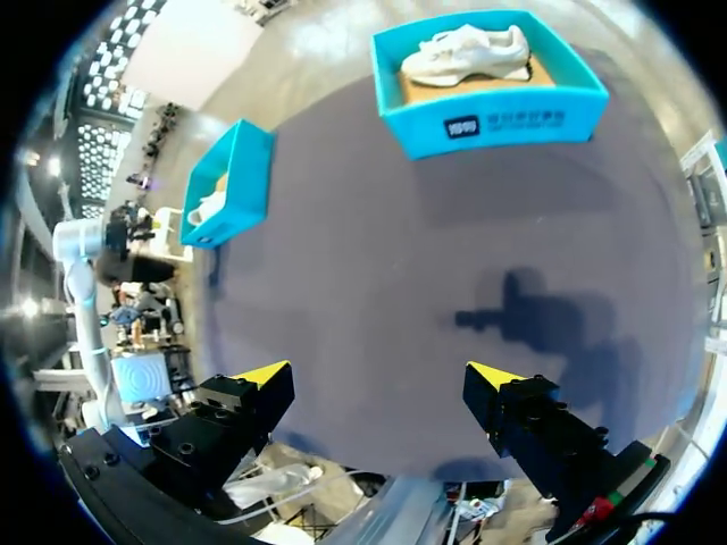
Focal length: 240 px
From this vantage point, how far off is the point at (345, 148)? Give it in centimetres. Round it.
That's 48 centimetres.
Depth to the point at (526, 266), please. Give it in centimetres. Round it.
Estimated at 33 centimetres.
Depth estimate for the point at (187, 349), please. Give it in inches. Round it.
Approximately 96 inches.
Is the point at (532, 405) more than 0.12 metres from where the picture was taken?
no
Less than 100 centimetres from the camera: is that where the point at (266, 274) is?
yes
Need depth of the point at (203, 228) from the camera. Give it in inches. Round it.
It's 21 inches away.
